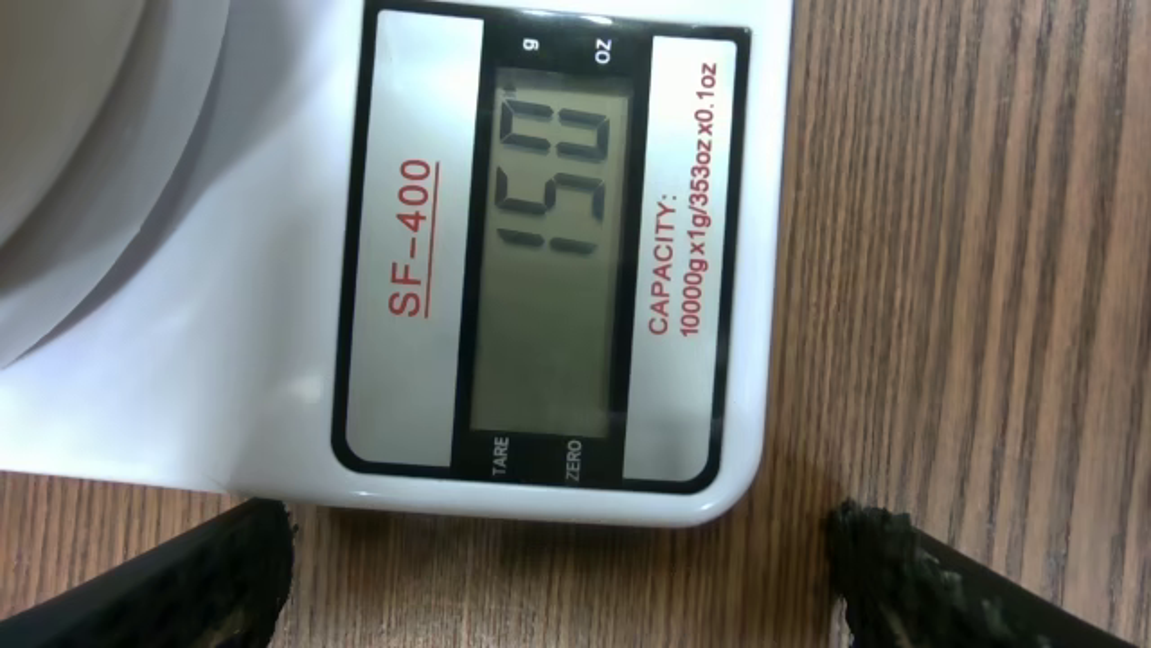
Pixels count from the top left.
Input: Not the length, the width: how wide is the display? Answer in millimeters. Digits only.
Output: 20
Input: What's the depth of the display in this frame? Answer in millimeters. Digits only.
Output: 84
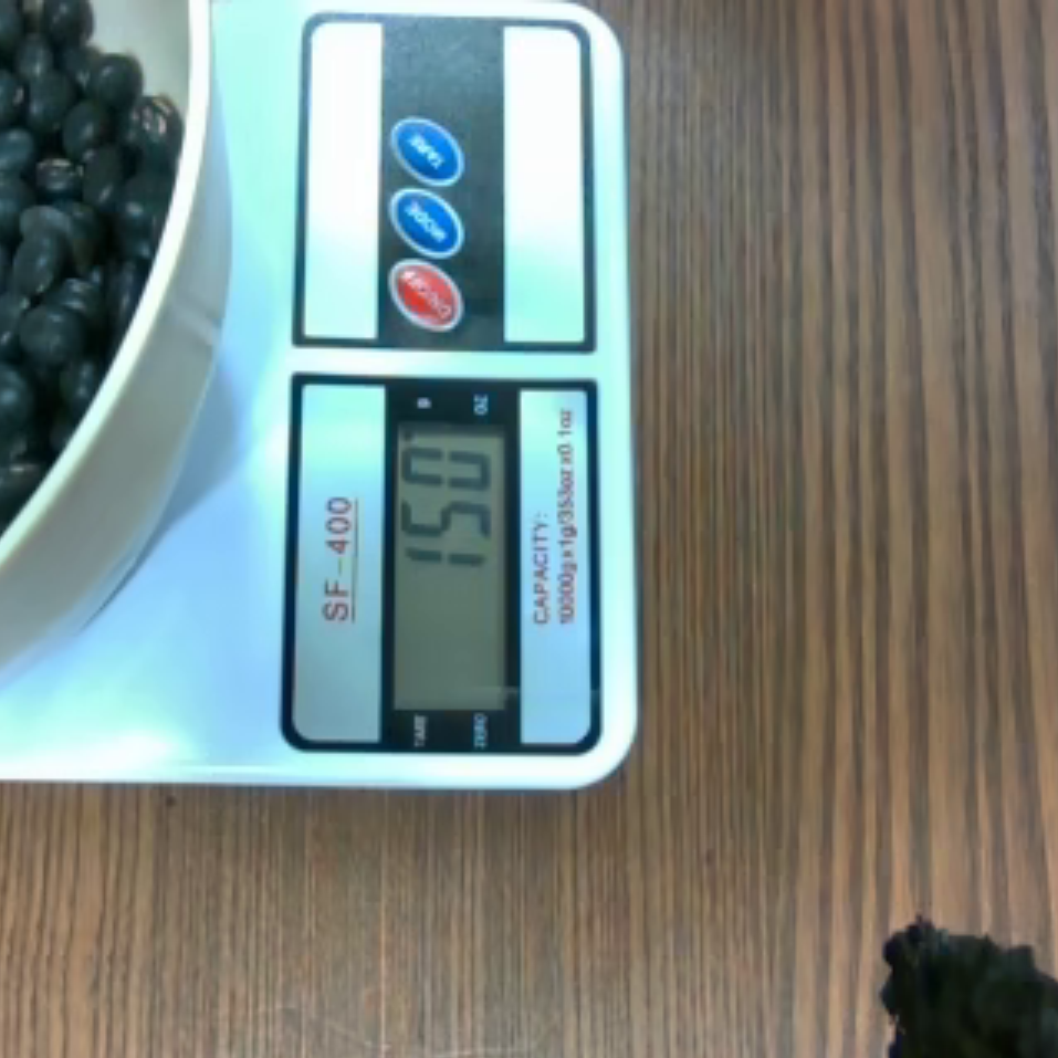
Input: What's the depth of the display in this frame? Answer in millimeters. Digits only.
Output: 195
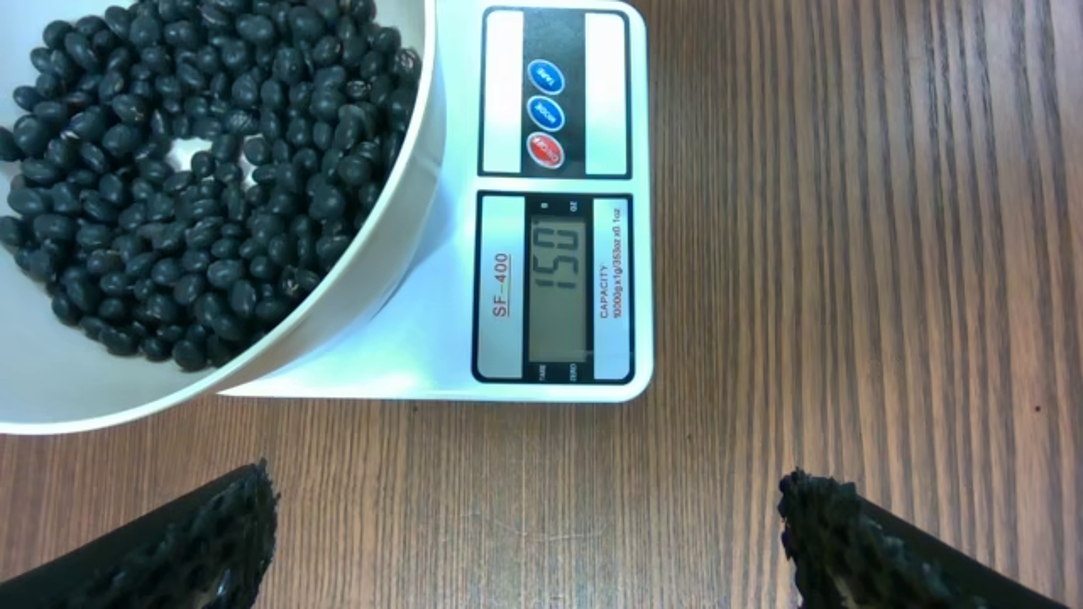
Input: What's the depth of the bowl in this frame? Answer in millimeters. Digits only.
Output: 139
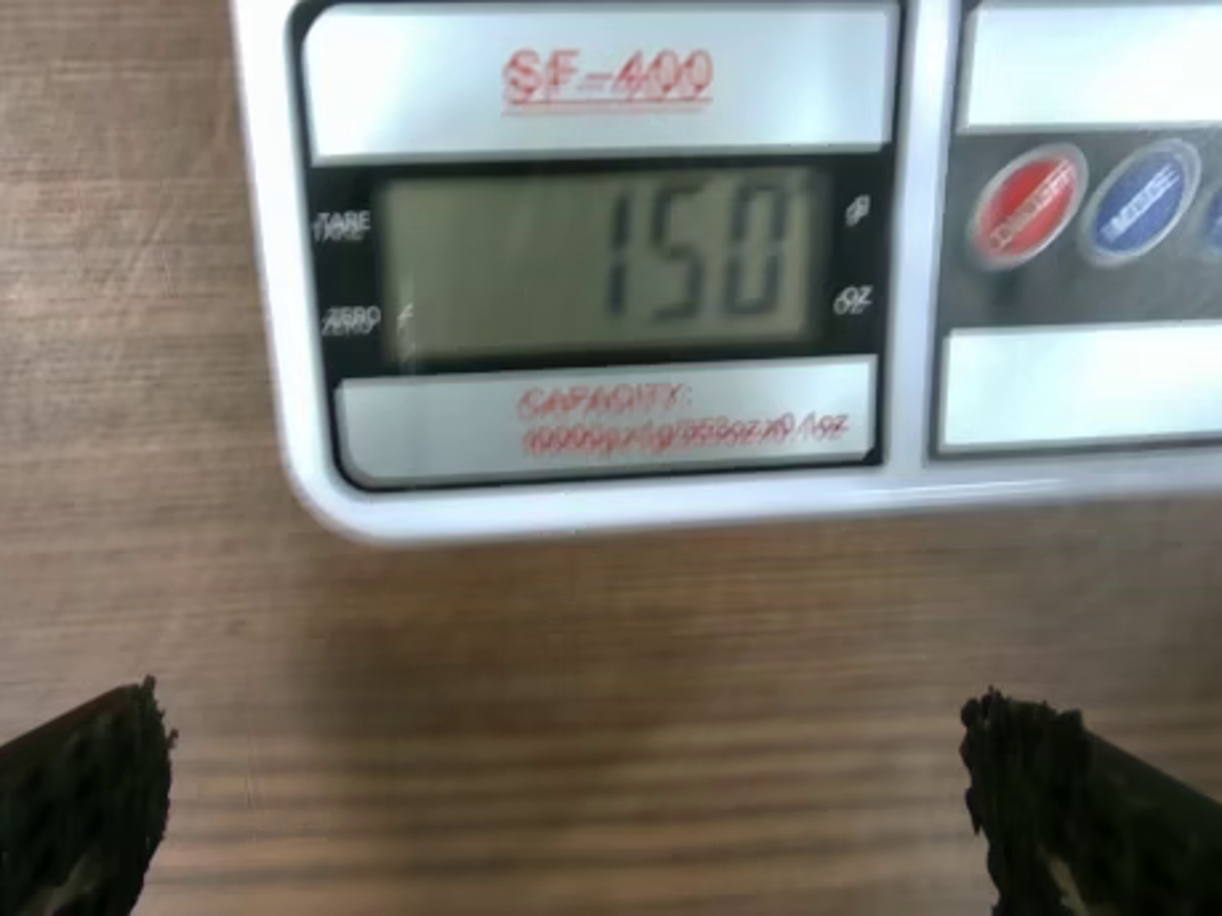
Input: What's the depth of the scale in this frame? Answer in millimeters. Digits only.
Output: 101
